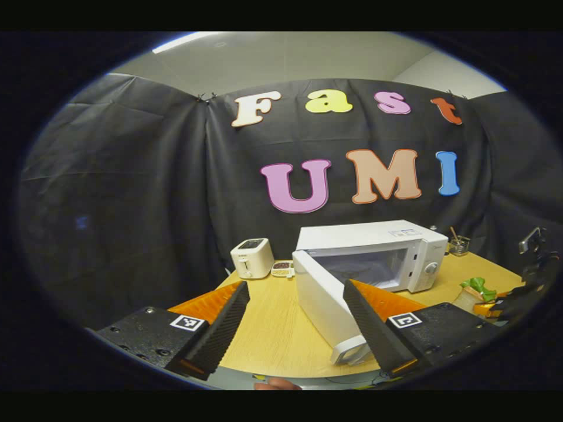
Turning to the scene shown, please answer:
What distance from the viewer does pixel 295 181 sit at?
772 millimetres

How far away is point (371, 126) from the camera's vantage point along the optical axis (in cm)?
66.8

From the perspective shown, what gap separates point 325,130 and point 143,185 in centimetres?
78.6

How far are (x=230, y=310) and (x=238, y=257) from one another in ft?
1.920

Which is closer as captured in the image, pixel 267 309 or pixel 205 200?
pixel 267 309

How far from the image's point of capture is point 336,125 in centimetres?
69.8

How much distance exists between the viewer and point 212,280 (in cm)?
82.8

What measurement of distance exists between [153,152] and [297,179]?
2.073ft

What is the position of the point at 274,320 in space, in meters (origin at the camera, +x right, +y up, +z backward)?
(-0.025, -0.358, -0.452)

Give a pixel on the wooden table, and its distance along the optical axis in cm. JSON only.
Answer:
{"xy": [275, 328], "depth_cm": 41.5}

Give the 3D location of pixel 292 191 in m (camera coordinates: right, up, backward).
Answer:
(0.045, 0.091, -0.782)

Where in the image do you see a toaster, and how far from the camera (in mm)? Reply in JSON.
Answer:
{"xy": [251, 258], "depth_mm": 652}

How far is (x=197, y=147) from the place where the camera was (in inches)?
31.60

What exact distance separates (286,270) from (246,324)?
352 millimetres

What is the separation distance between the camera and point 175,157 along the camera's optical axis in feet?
2.315

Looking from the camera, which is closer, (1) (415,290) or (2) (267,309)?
(1) (415,290)

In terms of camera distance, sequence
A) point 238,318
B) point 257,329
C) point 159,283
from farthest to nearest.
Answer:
point 159,283 > point 257,329 > point 238,318

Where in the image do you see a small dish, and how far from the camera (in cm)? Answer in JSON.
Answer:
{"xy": [282, 269], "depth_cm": 76.3}

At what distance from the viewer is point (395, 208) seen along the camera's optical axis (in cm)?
71.5

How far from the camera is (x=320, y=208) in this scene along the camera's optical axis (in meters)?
0.775

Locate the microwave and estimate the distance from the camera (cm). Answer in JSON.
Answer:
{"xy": [380, 247], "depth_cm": 40.6}
